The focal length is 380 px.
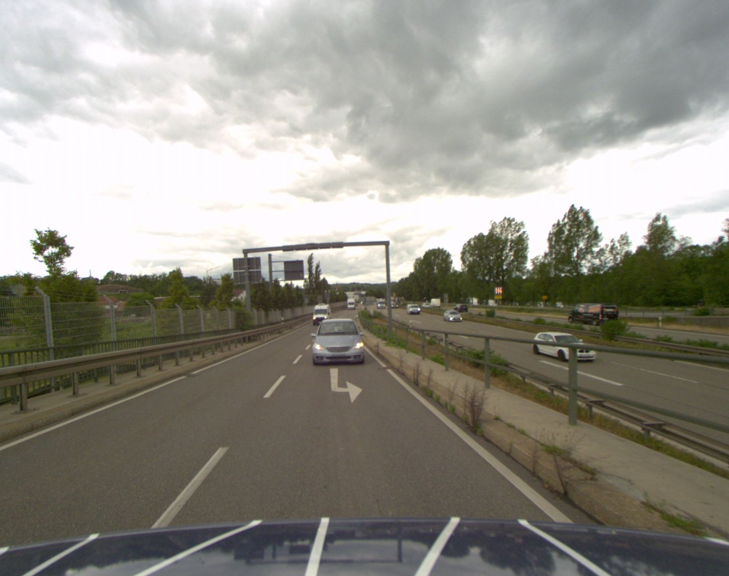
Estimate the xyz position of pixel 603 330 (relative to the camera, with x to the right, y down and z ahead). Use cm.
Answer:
(1668, 315, 2913)

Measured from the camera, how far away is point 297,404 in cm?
739

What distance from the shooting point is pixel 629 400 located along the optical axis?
14.6m

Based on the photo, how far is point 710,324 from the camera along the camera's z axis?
37.9 metres

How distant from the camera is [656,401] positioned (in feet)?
47.9

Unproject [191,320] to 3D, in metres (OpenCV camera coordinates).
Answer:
(-8.54, 1.56, 17.87)

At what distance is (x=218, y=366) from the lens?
46.0 feet

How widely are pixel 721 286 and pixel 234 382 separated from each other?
63480 millimetres

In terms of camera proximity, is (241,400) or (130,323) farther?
(130,323)

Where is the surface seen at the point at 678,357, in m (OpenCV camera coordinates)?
(17.22, 4.01, 23.12)

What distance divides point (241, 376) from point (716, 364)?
910 inches

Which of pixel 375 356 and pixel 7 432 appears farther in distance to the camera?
pixel 375 356

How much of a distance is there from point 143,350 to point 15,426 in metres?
5.92

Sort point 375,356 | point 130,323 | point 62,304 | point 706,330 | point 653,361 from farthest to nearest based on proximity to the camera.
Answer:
point 706,330, point 653,361, point 375,356, point 130,323, point 62,304

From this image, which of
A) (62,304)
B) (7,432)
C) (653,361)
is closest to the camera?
(7,432)

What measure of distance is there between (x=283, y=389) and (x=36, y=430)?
4.86 metres

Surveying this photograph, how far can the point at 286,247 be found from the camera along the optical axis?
30.0 metres

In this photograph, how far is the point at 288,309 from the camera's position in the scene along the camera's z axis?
149ft

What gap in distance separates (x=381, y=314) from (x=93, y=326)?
51.3m

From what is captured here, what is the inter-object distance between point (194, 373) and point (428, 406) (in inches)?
335

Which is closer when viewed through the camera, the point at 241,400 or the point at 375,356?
the point at 241,400

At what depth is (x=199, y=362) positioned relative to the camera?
14.2 m

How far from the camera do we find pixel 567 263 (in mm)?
77519
